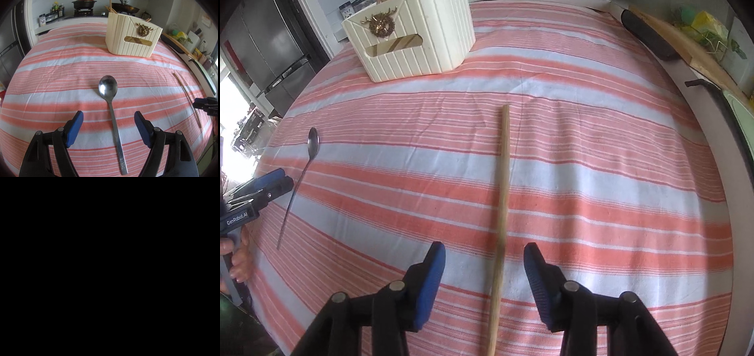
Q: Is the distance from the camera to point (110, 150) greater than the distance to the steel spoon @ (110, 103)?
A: nope
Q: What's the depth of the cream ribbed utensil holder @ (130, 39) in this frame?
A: around 201 mm
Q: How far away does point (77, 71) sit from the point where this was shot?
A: around 181 mm
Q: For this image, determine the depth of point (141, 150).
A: around 106 mm
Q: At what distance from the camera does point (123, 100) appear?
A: around 156 mm
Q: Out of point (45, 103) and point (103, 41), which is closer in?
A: point (45, 103)
